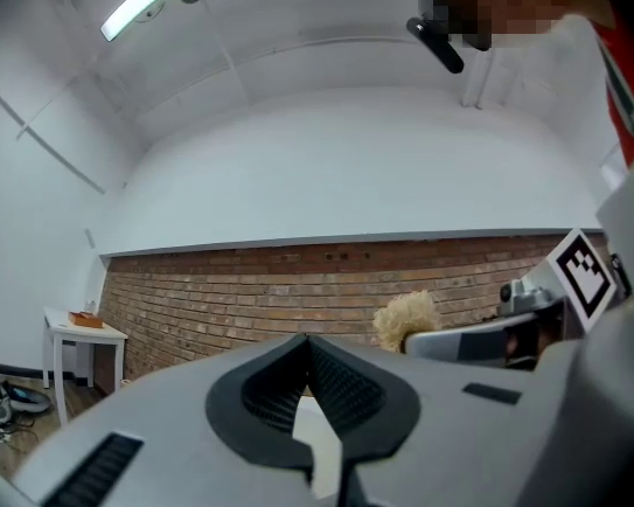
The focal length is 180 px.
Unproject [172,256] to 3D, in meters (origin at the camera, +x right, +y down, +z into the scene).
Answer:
(-1.074, 0.029, 1.074)

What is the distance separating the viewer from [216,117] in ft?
5.053

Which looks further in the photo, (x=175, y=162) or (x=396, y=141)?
(x=175, y=162)

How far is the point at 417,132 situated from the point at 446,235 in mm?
815

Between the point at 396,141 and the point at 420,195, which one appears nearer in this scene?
the point at 420,195

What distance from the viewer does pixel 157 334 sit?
2.865 feet

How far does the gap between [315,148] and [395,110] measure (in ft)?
2.732

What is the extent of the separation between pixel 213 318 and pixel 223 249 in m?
0.425

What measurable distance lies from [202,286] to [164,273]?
43.2cm

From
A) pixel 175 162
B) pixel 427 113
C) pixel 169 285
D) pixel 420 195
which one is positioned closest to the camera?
pixel 420 195

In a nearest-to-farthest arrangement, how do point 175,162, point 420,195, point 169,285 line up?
point 420,195
point 169,285
point 175,162

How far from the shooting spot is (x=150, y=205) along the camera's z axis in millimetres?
1144

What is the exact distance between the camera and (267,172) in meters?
1.033

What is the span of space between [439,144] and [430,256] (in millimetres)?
810

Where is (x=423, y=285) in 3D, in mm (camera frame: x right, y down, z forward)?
(530, 161, 810)

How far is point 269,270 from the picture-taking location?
0.935m

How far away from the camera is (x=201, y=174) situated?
1.148m

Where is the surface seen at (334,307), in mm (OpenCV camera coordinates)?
(85, 260, 826)

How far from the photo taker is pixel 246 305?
878mm

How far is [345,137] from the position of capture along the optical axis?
1.073 m

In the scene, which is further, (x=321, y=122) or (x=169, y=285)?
(x=321, y=122)

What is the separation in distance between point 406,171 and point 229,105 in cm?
201.9

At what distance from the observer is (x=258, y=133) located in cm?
123.2
